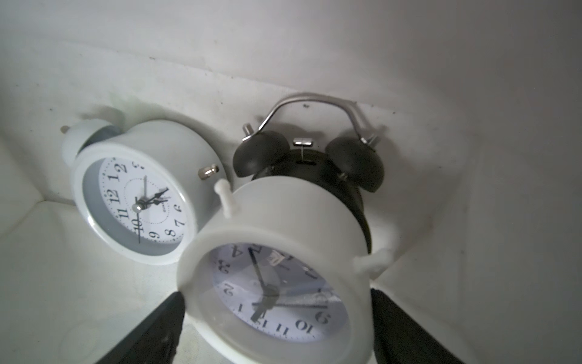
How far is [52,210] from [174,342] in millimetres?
188

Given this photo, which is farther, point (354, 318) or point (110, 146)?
point (110, 146)

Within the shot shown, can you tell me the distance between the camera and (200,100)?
0.135 meters

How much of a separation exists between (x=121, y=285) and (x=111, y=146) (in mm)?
146

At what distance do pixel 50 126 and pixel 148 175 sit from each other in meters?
0.092

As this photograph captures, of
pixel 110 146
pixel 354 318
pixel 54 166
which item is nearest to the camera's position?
pixel 354 318

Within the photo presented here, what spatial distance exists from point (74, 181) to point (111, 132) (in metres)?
0.036

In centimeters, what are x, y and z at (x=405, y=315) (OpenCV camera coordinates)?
(4.5, 4.5, 7.5)

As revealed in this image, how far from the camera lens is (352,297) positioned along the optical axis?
75mm

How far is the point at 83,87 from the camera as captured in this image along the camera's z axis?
0.139m

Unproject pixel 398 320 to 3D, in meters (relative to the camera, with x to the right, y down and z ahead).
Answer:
(0.041, 0.046, 0.073)

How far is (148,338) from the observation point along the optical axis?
68 millimetres

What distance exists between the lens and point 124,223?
0.470 feet

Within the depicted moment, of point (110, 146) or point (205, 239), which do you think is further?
point (110, 146)

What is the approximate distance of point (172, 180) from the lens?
11.9 centimetres

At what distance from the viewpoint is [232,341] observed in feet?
0.337

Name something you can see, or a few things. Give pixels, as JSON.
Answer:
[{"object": "black twin-bell alarm clock", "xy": [315, 164]}, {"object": "white alarm clock", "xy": [283, 251]}]

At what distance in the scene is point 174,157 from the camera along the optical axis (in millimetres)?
125
